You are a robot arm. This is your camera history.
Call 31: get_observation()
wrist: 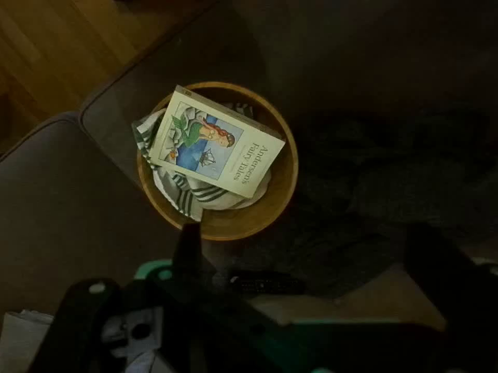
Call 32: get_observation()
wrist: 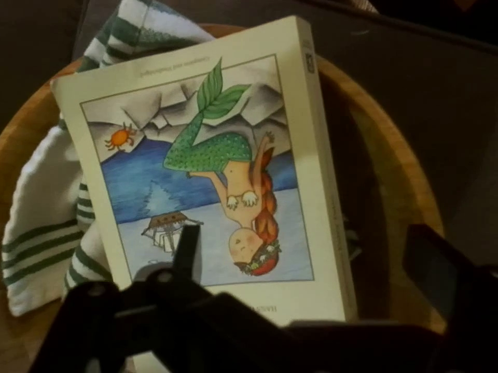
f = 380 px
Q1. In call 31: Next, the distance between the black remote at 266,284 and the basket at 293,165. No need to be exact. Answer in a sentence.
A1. They're about 35 cm apart.

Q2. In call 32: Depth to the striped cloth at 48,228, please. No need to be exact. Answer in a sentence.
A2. I'd estimate 26 cm.

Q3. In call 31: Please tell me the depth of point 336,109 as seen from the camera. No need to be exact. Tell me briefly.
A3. 75 cm.

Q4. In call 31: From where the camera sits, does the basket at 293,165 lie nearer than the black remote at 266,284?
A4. Yep

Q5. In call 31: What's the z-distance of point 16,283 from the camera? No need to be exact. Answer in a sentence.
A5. I'd estimate 85 cm.

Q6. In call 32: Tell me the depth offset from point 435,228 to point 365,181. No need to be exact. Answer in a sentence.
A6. The gap is 5 cm.

